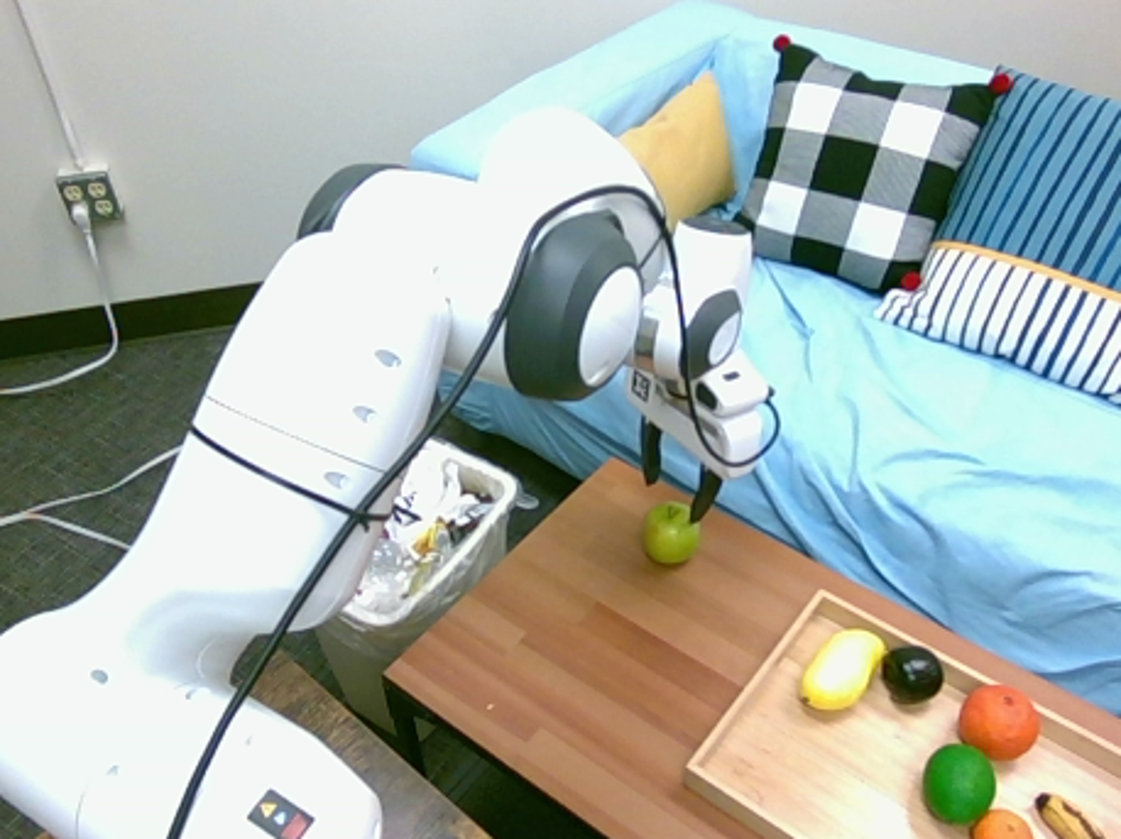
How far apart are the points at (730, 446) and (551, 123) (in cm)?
48.0
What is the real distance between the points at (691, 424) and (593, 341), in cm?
55.2
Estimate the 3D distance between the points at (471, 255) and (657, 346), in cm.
40.3
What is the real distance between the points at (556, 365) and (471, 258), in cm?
7.5
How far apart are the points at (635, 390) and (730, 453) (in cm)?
17.6
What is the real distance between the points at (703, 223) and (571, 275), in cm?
47.3
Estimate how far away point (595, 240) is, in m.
0.524
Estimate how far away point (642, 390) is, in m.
1.123
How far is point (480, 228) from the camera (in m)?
0.530
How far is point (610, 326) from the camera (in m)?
0.528
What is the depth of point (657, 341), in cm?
89.8
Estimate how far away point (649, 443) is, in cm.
115.8
